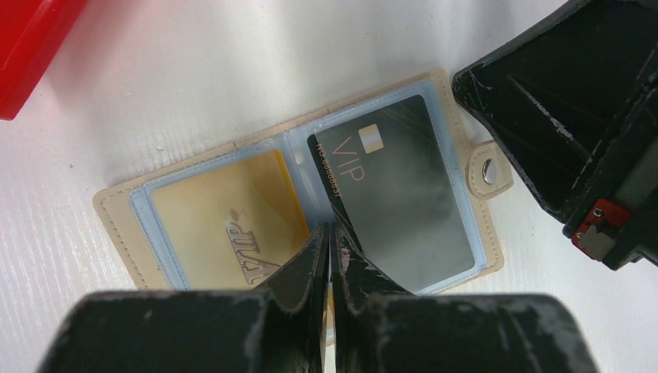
- Suppose the card holder at pixel (156, 221) gets bumped leftward in the photo. Does that move it toward the centre?
- no
- Sweeping your gaze up the frame from its lower edge, which would you notice first, the dark grey card at pixel (375, 153) or the gold card at pixel (229, 210)?
- the gold card
- If objects are stored in an array ordered by image column, with index 0 at the left, which gets index 0: the dark grey card at pixel (375, 153) or the gold card at pixel (229, 210)?
- the gold card
- With only leftward moves allowed in the camera's view, which of the gold card at pixel (229, 210) or the dark grey card at pixel (375, 153) should be moved to close the gap between them?
- the dark grey card
- Taking x to grow rightward, would the offset dx = x_object - x_centre for the card holder at pixel (156, 221) be negative or positive?
- negative
